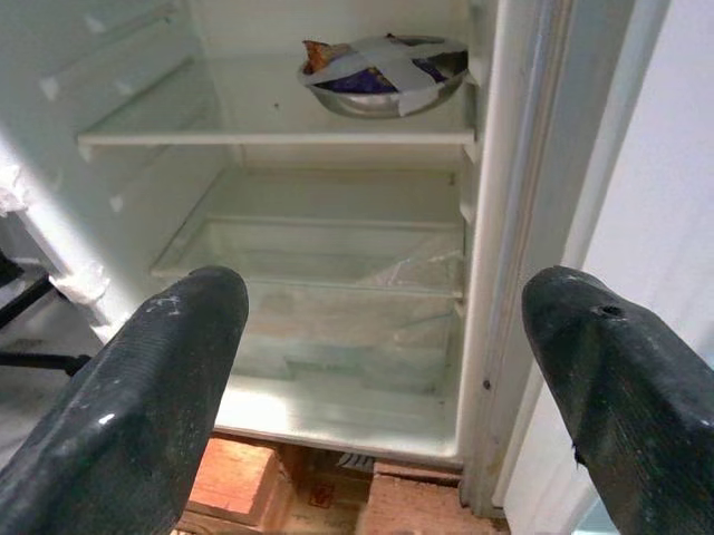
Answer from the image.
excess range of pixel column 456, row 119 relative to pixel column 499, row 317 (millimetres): 57
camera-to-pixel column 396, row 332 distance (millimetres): 551
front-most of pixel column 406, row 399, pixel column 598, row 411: pixel column 598, row 411
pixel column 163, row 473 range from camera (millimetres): 66
